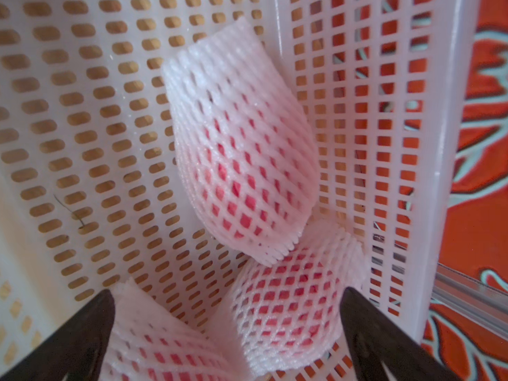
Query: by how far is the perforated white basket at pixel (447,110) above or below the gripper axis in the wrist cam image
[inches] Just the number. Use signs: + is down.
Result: -2.3
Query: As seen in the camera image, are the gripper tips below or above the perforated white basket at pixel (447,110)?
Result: below
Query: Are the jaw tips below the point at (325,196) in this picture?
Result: yes
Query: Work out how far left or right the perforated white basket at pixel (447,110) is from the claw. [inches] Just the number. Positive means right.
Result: 4.7
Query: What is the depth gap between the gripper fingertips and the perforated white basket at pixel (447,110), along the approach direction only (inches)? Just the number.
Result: 2.5
